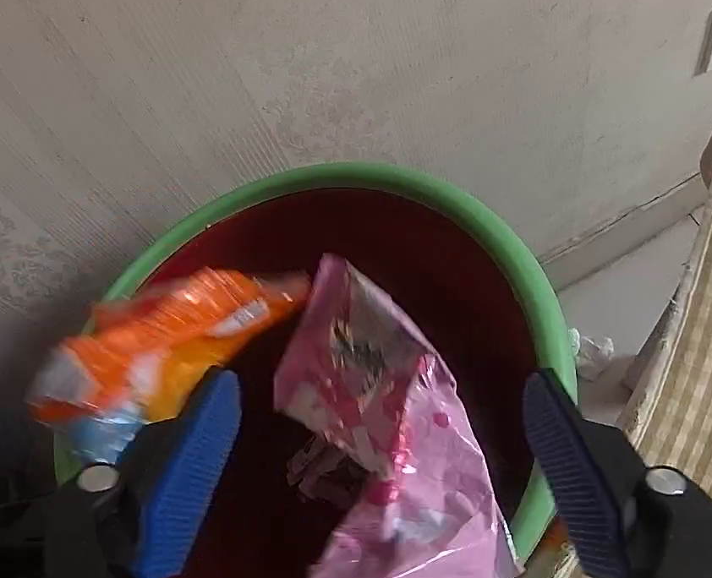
depth check: point (486, 188) beyond point (588, 385)? Reply YES or NO.
NO
Check whether the distance from the camera to point (452, 175) exceeds 60 cm. Reply YES or NO.
NO
Depth ordering question: point (382, 269) in front of point (168, 41) relative to the camera? Reply YES or NO.
NO
Estimate depth: point (556, 417).
9.4 cm
From the camera, how far is point (693, 69)?
42.4 cm
